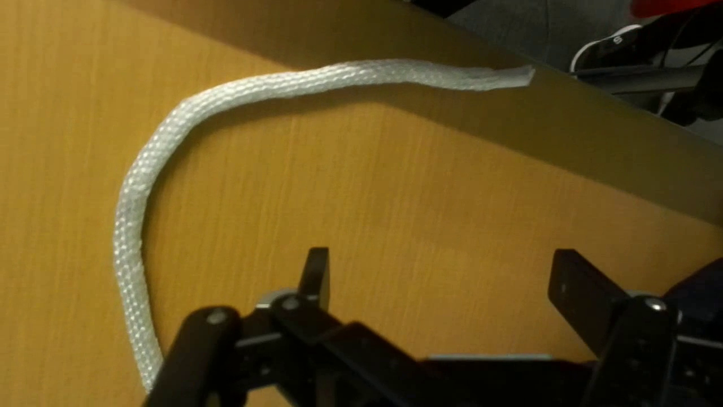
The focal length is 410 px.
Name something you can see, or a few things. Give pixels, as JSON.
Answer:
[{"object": "rope", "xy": [129, 226]}]

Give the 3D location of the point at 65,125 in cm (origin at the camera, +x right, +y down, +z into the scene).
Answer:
(-15.0, -4.1, 21.0)

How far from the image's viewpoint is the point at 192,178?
0.23 m

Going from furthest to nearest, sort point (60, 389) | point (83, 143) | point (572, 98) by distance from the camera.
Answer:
point (572, 98) > point (60, 389) > point (83, 143)

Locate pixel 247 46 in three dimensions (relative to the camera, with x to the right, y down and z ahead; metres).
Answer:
(-0.061, -0.085, 0.220)

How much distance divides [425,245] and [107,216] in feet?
0.61

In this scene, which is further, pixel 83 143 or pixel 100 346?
pixel 100 346

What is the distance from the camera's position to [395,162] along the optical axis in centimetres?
25.2

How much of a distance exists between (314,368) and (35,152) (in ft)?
0.66

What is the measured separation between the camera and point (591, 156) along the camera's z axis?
0.921 feet

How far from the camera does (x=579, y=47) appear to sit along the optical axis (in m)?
1.10

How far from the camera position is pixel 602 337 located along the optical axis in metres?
0.13

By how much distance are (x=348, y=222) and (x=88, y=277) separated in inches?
5.81

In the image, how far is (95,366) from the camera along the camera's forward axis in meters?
0.24

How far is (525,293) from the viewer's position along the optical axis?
29.3 cm

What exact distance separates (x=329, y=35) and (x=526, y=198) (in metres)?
0.16

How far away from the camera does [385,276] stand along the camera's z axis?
266 millimetres
